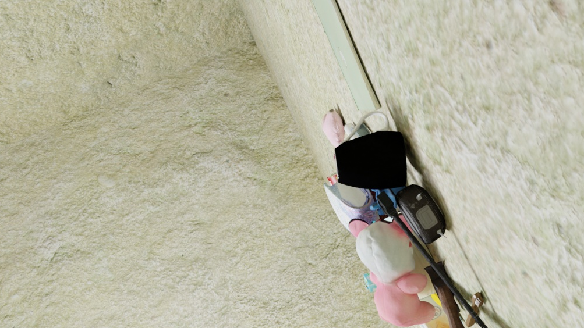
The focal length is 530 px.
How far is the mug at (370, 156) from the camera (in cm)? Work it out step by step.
Edge pixels: (335, 159), (406, 159)
True span across the view ≈ 10.6 cm
Span in the image = 406 - 335 = 71 px
Depth = focal length * true span / span in the image = 530 * 10.6 / 71 = 79.1 cm
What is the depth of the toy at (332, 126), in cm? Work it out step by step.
Edge pixels: (333, 109), (333, 146)
True span across the view ≈ 9.2 cm
Span in the image = 146 - 109 = 37 px
Depth = focal length * true span / span in the image = 530 * 9.2 / 37 = 131.8 cm
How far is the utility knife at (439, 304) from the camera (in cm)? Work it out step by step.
Edge pixels: (430, 295), (463, 312)
True span across the view ≈ 7.4 cm
Span in the image = sqrt((463 - 430)^2 + (312 - 295)^2) = 37 px
Depth = focal length * true span / span in the image = 530 * 7.4 / 37 = 106.0 cm
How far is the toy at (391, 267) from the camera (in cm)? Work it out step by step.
Edge pixels: (377, 221), (412, 325)
True span across the view ≈ 20.3 cm
Span in the image = sqrt((412 - 377)^2 + (325 - 221)^2) = 110 px
Depth = focal length * true span / span in the image = 530 * 20.3 / 110 = 97.8 cm
